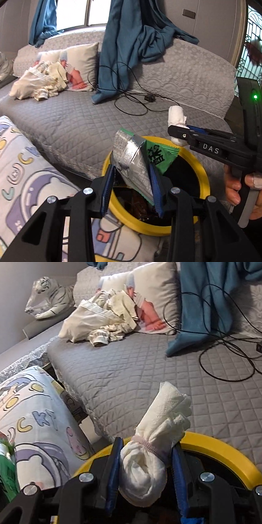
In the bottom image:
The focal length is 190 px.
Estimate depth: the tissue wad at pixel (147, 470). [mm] roughly 99 millimetres
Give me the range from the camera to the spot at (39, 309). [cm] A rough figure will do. roughly 184 centimetres
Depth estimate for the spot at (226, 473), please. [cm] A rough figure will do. roughly 22 centimetres
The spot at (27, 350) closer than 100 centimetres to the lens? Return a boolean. false
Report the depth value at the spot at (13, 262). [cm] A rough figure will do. roughly 153 centimetres
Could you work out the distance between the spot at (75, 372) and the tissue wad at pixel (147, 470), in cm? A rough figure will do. roughly 72 centimetres
